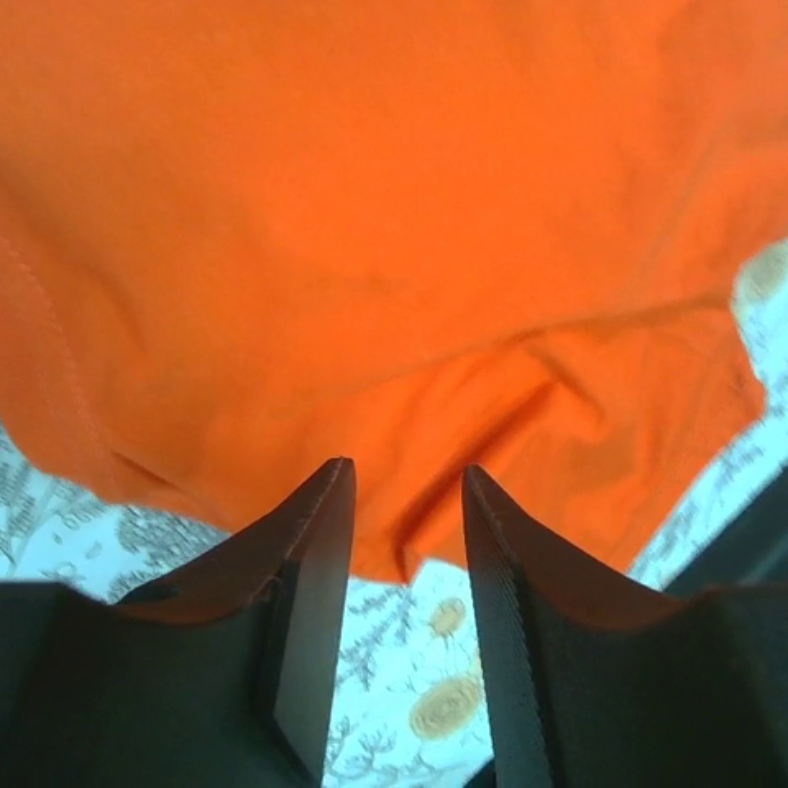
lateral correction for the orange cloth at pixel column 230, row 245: Left.
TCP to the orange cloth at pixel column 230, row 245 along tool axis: 74 millimeters.
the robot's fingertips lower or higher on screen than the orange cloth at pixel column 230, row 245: Lower.
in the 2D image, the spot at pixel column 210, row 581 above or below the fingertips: Below.
